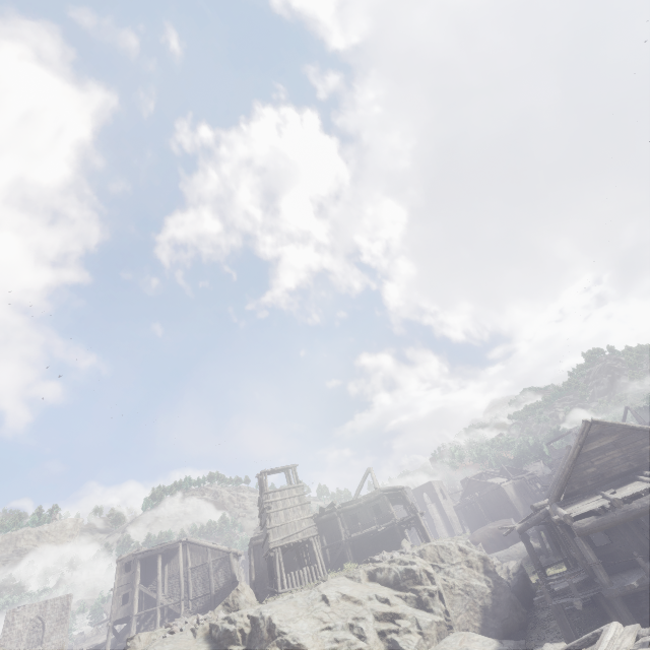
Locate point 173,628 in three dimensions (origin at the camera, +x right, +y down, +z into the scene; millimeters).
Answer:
(-7482, 14940, 16016)

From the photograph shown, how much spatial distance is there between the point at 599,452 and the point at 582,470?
1363mm

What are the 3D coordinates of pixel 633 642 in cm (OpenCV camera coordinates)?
(809, 833, 853)

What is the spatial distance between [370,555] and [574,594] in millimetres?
19916

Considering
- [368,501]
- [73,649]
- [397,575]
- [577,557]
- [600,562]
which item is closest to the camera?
[600,562]

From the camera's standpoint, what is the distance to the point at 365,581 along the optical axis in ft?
63.2

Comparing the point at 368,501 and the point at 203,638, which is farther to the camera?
the point at 368,501

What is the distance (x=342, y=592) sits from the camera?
17016 mm

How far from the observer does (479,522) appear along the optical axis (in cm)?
5784

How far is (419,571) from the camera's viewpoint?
19125 millimetres

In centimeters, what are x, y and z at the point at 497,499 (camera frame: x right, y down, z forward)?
(3001, 3036, 5666)

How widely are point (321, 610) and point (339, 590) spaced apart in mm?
1658

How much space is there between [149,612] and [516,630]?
3644 centimetres

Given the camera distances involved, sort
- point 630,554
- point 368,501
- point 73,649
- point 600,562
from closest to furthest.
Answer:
point 600,562 → point 630,554 → point 368,501 → point 73,649

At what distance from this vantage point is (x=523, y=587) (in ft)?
76.8

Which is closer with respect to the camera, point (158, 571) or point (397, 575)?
point (397, 575)

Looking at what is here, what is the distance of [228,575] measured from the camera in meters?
37.2

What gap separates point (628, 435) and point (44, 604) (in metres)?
61.0

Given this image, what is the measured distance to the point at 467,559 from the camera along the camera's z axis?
21.3 m

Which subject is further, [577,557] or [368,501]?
[368,501]

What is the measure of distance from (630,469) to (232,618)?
21257 millimetres

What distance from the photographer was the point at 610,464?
17234 millimetres

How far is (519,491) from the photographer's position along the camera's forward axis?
192ft
